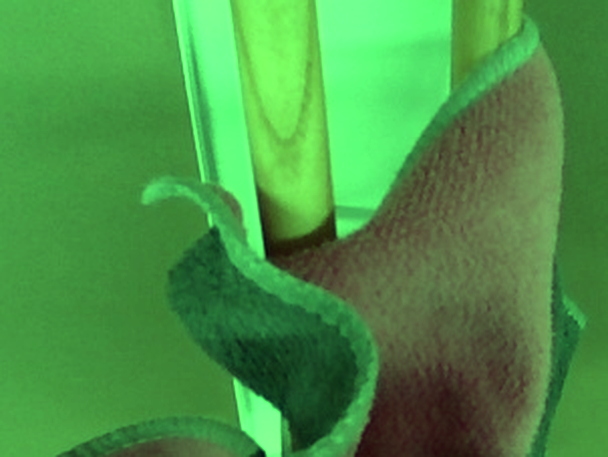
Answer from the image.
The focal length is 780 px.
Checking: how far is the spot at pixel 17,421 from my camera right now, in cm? around 34.0 cm
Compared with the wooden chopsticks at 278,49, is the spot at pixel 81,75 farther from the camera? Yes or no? yes
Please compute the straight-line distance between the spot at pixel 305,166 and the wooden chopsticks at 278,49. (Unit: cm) around 2.2 cm
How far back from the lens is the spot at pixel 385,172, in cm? around 28.2 cm
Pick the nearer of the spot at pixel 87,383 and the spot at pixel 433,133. the spot at pixel 433,133
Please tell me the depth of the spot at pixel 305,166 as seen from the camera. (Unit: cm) around 14.6 cm
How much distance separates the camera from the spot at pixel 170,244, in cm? around 30.3 cm
